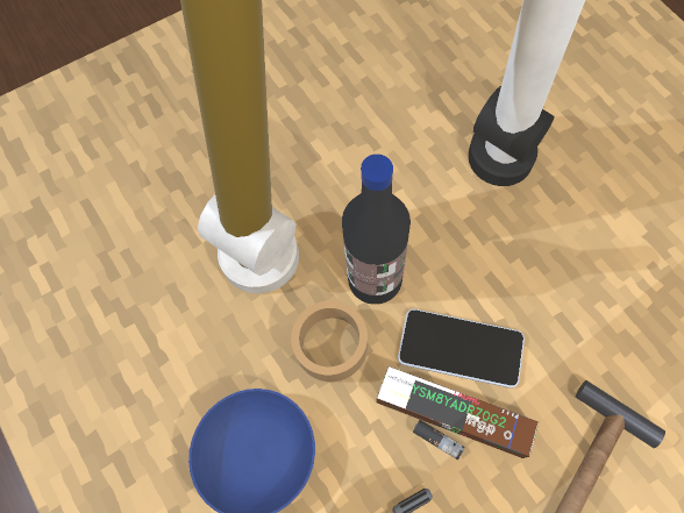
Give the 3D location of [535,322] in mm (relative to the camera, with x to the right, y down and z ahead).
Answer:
(264, 90, 794)

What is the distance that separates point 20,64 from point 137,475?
71.40 inches

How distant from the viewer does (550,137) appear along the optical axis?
902 mm

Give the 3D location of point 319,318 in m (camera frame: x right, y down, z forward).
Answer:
(-0.029, 0.082, 0.797)

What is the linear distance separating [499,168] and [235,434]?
511 millimetres

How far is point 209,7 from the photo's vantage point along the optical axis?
452 mm

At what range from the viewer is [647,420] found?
717 mm

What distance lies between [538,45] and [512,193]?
0.970ft

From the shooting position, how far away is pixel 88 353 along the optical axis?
81.0 centimetres

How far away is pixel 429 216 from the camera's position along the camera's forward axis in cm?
86.1

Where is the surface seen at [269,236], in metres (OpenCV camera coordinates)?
(-0.085, -0.023, 0.710)

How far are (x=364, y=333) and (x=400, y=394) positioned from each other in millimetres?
88

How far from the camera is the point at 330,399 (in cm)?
77.0

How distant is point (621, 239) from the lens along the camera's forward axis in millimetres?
834

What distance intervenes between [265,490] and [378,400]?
172 mm

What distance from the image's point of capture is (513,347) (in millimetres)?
775

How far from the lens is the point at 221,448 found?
74.9 cm
